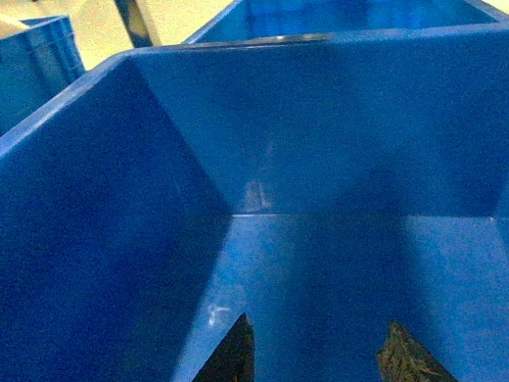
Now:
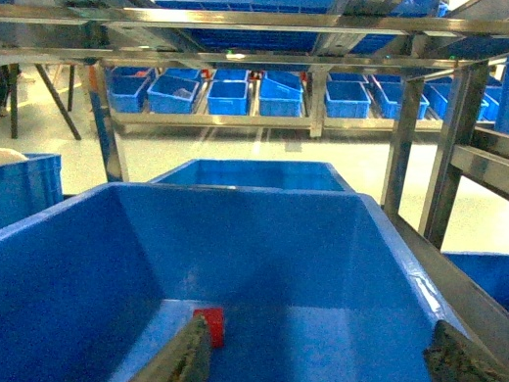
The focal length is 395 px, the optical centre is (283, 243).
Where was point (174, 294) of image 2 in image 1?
[245, 207]
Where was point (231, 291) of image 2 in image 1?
[323, 200]
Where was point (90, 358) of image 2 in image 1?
[148, 319]
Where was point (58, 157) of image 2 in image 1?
[65, 19]
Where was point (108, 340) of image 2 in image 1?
[167, 287]
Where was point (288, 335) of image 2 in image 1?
[417, 266]
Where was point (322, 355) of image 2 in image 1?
[477, 299]
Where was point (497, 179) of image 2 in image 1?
out of view
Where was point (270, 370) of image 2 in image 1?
hidden
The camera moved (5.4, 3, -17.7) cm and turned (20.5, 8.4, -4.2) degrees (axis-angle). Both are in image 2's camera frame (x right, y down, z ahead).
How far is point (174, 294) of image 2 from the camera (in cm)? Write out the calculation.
Same point in image 1: (245, 207)
Lens distortion: small
Corrected for the turn = (245, 207) rotated by (-20.5, -8.4, 4.2) degrees = (180, 347)
Parallax in y = 347 − 294 = 53 px
Pixels from centre = 347 − 243 = 104 px
Depth = (focal length × move down − pixels from centre × move ahead) / parallax = (395 × 3 − 104 × (-17.7)) / 53 = (1185 − (-1840.8)) / 53 = 3025.8 / 53 = 57.1 cm
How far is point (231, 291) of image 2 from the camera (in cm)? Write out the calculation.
Same point in image 1: (323, 200)
Lens distortion: small
Corrected for the turn = (323, 200) rotated by (-20.5, -8.4, 4.2) degrees = (262, 345)
Parallax in y = 345 − 291 = 54 px
Pixels from centre = 345 − 243 = 102 px
Depth = (focal length × move down − pixels from centre × move ahead) / parallax = (395 × 3 − 102 × (-17.7)) / 54 = (1185 − (-1805.4)) / 54 = 2990.4 / 54 = 55.4 cm
